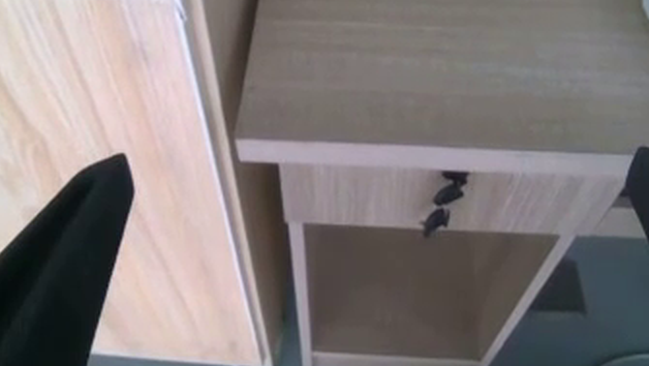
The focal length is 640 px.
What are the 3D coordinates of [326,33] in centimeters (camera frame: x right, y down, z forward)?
(0.0, -12.3, 54.1)

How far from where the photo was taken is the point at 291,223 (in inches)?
25.21

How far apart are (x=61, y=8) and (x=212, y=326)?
0.547 m

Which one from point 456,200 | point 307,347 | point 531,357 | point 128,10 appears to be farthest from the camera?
point 531,357

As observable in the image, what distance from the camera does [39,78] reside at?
1.573 feet

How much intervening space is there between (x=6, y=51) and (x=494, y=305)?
27.14 inches

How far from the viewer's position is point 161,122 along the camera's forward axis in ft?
1.686

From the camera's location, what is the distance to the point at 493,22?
555 mm

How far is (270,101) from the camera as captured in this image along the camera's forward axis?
19.64 inches

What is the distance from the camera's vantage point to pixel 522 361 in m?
1.106

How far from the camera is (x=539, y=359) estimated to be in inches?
43.68

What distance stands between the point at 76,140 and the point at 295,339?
2.220 ft

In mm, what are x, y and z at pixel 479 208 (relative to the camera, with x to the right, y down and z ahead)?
(133, 23, 564)

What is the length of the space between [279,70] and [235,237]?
0.217 metres

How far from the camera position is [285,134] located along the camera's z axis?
1.575ft

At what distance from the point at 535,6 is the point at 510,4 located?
0.071 feet

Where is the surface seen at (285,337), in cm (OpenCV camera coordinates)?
(-7.2, 27.3, 112.4)

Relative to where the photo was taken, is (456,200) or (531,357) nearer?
(456,200)

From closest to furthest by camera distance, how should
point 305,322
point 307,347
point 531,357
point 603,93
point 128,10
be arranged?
1. point 128,10
2. point 603,93
3. point 305,322
4. point 307,347
5. point 531,357

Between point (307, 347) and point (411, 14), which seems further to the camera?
point (307, 347)

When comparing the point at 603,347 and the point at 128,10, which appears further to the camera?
the point at 603,347

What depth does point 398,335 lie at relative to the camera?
3.293ft

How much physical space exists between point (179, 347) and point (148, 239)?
331 millimetres
